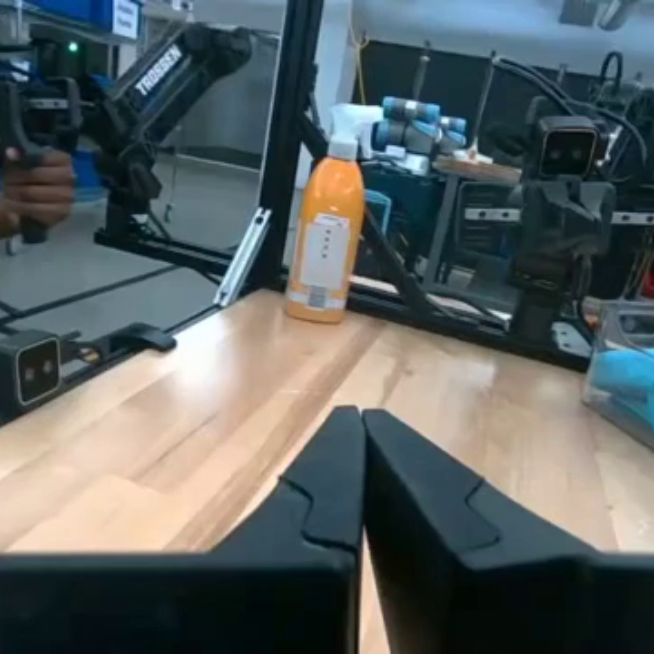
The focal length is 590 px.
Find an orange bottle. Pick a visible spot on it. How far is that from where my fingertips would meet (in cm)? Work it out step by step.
Where the fingertips would meet: at (366, 430), depth ≈ 10.9 cm
Orange bottle: at (326, 238), depth ≈ 67.7 cm
Forward = object depth - fingertip depth = 67.7 - 10.9 = 56.8 cm
Right of the fingertips ≈ 0.9 cm
Down from the fingertips ≈ -12.2 cm
Distance = √(forward² + right² + down²) = √(56.8² + 0.9² + (-12.2)²) = 58.1 cm
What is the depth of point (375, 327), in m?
0.72
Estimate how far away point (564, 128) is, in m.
0.51
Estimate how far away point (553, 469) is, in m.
0.48
